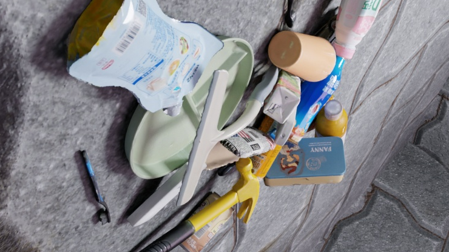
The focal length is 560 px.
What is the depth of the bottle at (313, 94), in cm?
110.0
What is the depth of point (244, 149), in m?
0.882
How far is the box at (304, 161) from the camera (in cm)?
115.0
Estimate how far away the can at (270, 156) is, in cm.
106.6
